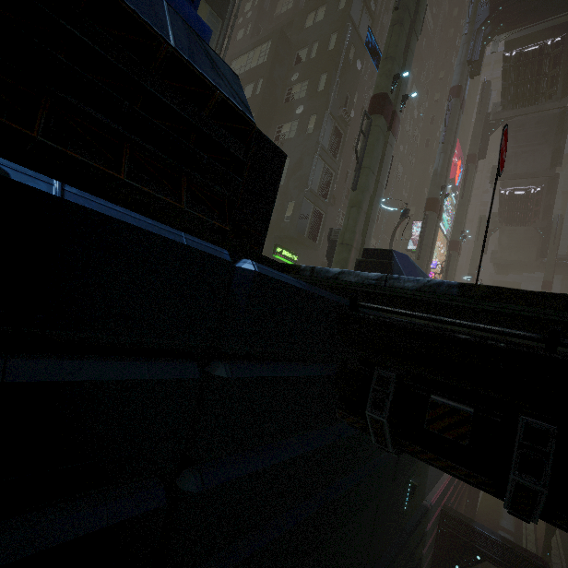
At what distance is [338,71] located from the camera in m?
18.9

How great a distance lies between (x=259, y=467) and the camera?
9.88 ft

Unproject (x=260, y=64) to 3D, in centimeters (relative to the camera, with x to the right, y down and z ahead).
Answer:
(-172, -1610, 2168)

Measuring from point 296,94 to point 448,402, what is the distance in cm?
2315

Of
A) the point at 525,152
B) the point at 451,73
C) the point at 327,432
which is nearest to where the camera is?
the point at 327,432

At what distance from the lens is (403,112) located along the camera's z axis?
32.0 meters

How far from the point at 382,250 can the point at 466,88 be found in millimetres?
23385

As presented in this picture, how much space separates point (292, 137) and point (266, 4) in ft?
58.6

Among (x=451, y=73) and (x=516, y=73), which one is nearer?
(x=516, y=73)

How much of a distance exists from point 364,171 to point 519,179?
104 feet

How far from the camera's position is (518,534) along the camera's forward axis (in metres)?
21.5

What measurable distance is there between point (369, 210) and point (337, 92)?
1095 cm

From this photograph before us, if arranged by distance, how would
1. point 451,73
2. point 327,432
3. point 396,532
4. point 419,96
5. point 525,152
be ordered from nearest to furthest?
point 327,432 < point 396,532 < point 525,152 < point 419,96 < point 451,73

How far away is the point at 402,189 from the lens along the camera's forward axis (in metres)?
34.2

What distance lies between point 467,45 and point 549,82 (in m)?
8.30

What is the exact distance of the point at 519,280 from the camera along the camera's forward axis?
53.4 m

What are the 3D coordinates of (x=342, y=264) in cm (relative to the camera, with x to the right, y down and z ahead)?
(252, -84, 1270)

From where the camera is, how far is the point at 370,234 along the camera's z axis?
1407cm

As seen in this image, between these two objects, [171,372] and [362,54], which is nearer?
[171,372]

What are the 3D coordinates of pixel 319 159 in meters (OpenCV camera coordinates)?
(2.33, -8.11, 19.36)

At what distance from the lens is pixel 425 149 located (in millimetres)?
36133

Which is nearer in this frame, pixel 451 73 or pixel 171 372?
pixel 171 372

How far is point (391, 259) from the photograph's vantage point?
865 cm
